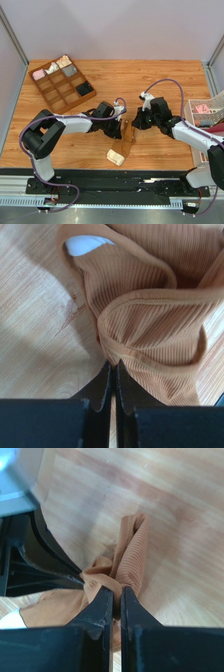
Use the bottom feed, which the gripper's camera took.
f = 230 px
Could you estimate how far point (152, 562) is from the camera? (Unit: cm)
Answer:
21.4 cm.
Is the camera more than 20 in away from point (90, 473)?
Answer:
No.
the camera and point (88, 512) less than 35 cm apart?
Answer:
Yes.
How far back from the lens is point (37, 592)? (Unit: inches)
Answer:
8.6 in.
